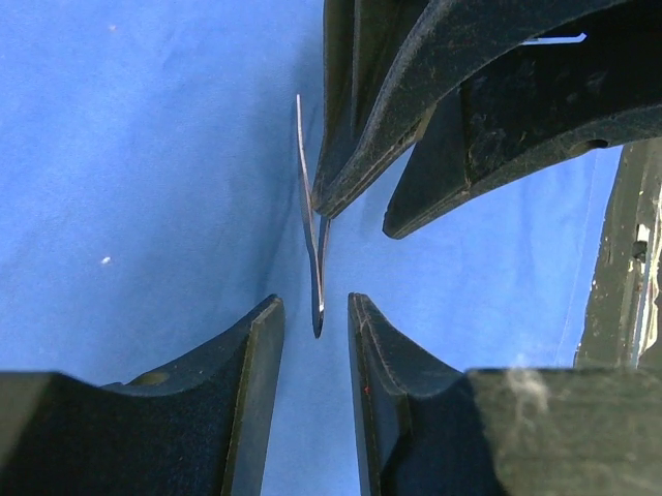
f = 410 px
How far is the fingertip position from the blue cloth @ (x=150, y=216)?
77 mm.
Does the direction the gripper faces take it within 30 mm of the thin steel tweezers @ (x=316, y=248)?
Yes.
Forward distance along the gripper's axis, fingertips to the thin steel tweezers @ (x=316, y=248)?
43 mm.
